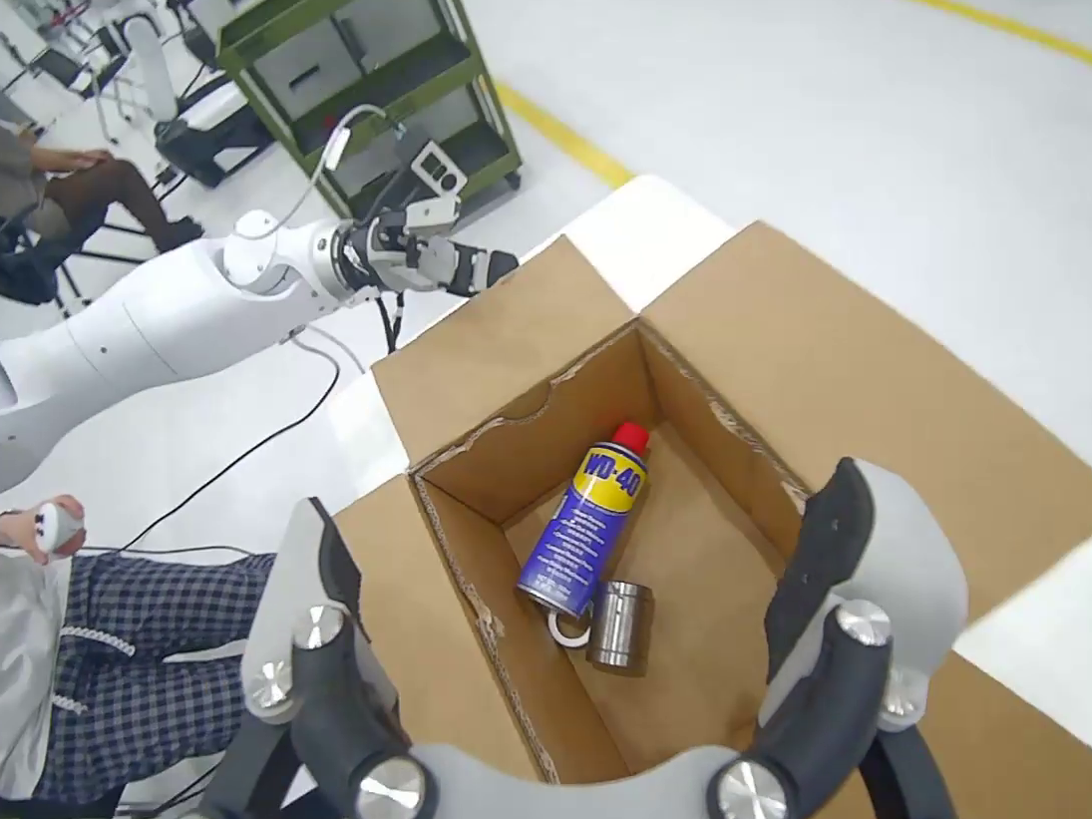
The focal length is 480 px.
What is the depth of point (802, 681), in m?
0.069
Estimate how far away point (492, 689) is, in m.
0.300
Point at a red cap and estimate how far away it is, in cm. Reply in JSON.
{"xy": [632, 435], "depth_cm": 47.1}
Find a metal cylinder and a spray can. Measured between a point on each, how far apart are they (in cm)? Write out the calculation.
Metal cylinder: at (623, 608), depth ≈ 40.7 cm
Spray can: at (561, 575), depth ≈ 41.9 cm
Offset in the image plane ≈ 6.0 cm
Depth offset = 41.9 - 40.7 = 1.2 cm
Distance = sqrt(offset in the image plane^2 + depth offset^2) = sqrt(6.0^2 + 1.2^2) = 6.1 cm
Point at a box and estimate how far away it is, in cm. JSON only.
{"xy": [765, 369], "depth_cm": 32.4}
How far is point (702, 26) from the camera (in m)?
1.992
